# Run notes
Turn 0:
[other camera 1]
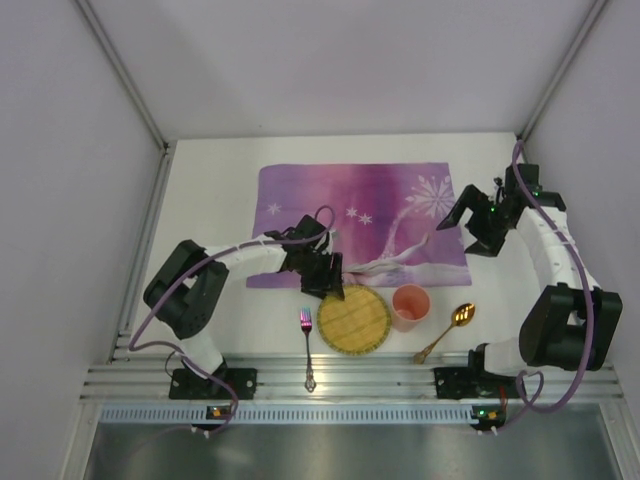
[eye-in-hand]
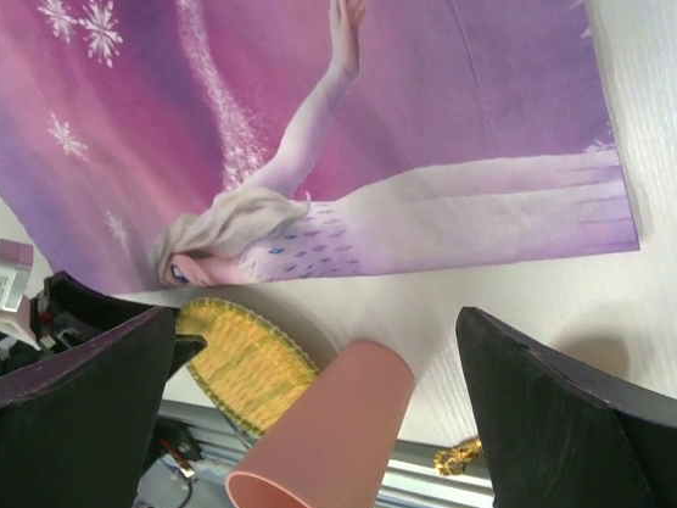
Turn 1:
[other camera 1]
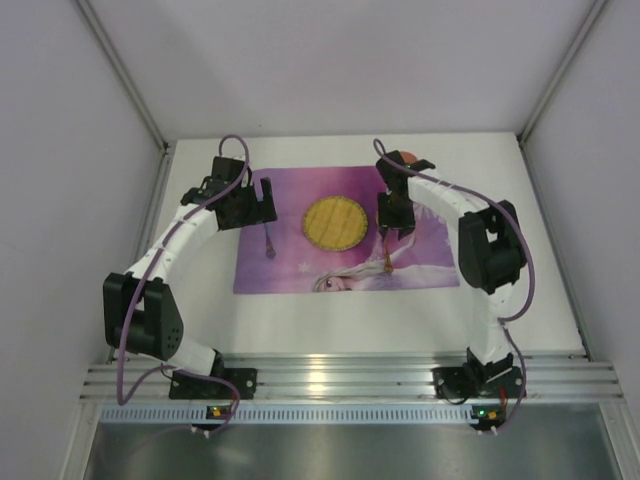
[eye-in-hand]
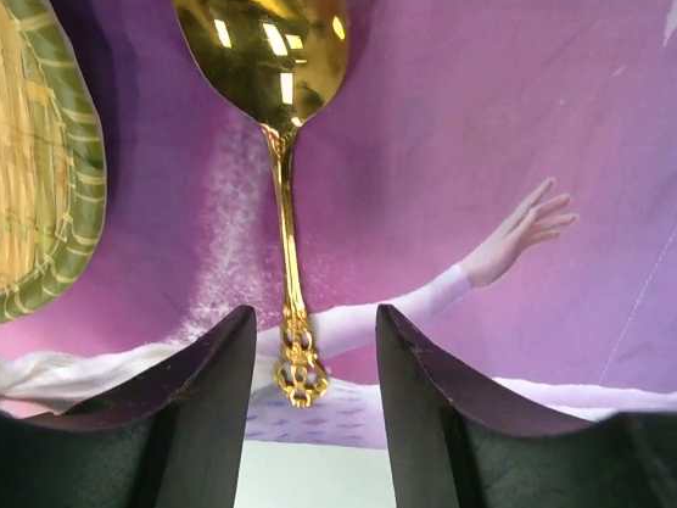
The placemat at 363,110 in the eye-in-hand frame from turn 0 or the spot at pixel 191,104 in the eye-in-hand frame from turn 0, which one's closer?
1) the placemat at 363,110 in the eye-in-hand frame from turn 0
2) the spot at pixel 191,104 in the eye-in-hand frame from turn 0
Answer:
1
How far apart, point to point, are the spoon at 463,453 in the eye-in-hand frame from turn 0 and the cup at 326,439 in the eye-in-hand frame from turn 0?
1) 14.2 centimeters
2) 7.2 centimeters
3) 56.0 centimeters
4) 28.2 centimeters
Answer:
1
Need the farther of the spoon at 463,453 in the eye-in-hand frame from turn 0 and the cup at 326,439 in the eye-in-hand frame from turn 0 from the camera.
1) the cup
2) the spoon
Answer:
2
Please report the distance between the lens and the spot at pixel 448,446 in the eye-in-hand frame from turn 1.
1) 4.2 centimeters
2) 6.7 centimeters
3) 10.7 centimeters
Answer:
2
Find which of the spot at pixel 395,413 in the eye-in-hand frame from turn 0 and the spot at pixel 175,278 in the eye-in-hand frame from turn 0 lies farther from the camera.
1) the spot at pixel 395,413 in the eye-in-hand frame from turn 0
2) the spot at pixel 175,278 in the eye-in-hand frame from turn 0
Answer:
2
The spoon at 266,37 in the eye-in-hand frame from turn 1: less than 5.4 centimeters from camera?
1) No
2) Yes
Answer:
1
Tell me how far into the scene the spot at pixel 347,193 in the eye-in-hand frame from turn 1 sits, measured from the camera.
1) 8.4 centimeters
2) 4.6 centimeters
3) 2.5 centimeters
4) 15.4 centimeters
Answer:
4
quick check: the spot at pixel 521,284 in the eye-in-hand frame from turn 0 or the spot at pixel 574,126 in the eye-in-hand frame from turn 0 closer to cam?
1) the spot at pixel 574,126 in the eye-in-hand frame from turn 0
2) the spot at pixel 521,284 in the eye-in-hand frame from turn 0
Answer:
1
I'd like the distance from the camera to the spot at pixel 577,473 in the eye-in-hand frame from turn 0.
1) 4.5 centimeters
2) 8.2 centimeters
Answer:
2
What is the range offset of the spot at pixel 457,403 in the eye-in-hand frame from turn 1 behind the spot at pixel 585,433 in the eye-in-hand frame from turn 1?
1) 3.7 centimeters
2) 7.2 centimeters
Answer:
1
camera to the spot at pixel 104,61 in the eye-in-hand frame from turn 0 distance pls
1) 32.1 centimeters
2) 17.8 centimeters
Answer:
1
